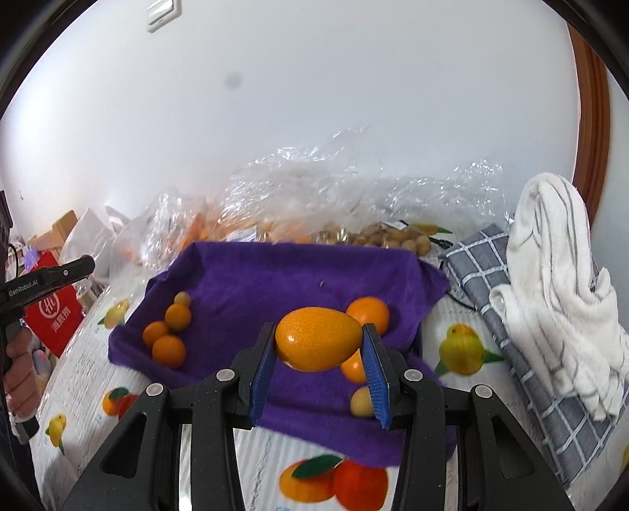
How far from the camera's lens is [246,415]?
0.062 metres

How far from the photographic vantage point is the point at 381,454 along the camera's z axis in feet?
0.431

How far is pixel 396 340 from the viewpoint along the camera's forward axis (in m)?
0.211

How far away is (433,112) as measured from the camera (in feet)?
0.920

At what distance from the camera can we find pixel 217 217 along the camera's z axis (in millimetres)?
357

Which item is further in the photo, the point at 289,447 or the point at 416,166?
the point at 416,166

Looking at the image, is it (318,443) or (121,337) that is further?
(121,337)

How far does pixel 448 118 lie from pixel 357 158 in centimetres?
17.1

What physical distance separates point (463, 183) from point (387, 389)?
258mm

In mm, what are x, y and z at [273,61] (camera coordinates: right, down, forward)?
(-71, -318, 268)

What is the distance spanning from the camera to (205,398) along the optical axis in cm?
6.2

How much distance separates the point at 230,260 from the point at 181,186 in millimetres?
250

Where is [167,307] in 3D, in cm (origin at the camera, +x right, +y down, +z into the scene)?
(-21.1, 5.5, 28.5)

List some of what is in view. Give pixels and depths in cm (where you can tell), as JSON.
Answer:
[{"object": "white towel", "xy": [558, 283]}, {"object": "egg-shaped orange fruit", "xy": [317, 339], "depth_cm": 10.2}, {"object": "grey checked cloth", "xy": [523, 353]}]

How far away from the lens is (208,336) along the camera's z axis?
24.9cm

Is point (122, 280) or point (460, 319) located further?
point (122, 280)

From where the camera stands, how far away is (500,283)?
0.715 feet

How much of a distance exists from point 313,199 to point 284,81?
20.0cm
